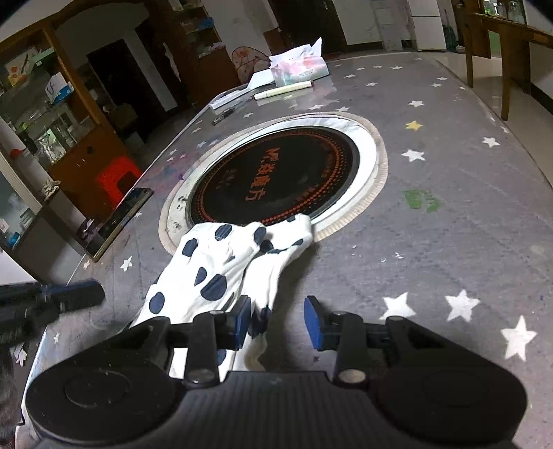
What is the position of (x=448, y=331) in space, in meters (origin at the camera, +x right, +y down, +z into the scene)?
(0.107, 0.057, 0.126)

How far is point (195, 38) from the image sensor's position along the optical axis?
2.714m

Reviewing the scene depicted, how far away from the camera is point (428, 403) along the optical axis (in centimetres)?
4.1

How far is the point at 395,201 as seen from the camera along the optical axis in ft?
0.686

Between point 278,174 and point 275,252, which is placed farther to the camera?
point 278,174

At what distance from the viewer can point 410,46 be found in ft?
9.335

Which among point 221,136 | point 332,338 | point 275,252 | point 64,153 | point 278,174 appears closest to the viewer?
point 332,338

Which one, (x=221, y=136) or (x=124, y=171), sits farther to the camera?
(x=124, y=171)

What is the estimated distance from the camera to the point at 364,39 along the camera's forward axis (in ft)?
10.244

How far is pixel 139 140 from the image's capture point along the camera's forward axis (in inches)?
138.96

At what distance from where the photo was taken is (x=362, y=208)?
21.9 cm

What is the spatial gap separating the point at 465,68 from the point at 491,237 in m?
3.426

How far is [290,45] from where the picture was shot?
3.393 metres

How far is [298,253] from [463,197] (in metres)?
0.159

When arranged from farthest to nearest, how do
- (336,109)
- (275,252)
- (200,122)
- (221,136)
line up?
1. (200,122)
2. (221,136)
3. (336,109)
4. (275,252)

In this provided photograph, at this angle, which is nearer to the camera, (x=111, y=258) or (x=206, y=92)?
(x=111, y=258)

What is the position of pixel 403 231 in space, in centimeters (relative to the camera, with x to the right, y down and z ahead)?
(10.2, -0.6, 18.6)

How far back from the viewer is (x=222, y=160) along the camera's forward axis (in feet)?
1.296

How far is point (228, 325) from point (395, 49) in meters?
4.635

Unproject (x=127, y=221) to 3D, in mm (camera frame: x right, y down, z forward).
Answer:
(-250, -30, 379)

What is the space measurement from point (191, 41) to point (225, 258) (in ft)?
12.627

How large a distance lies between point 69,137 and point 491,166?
98.78 inches

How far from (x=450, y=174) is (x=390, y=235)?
0.102 meters
